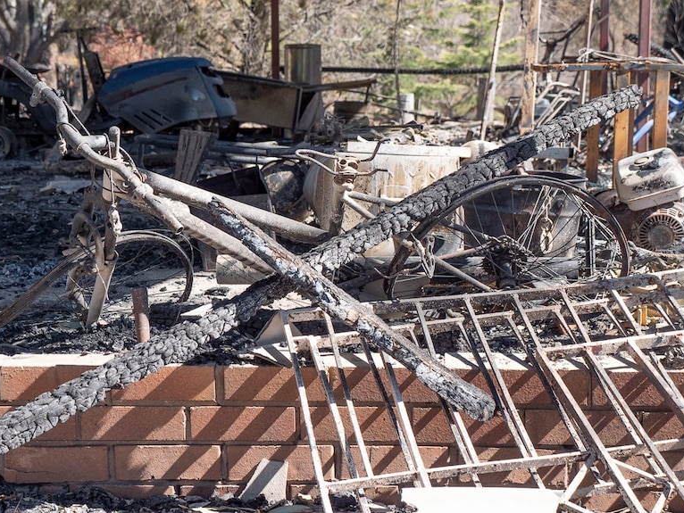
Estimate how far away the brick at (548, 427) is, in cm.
314.5
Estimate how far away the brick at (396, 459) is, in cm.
318.8
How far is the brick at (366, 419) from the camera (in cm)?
316.4
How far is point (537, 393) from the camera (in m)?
3.125
